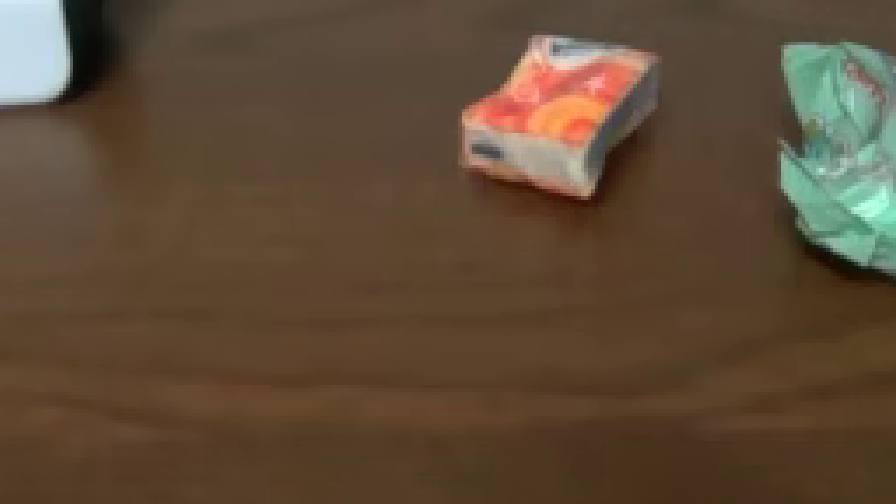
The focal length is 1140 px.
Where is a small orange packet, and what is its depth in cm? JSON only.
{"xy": [575, 99], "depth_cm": 41.3}
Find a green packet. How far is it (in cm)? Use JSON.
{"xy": [869, 169], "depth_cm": 35.8}
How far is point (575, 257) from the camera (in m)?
0.39
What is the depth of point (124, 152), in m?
0.46
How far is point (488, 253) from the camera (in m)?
0.39
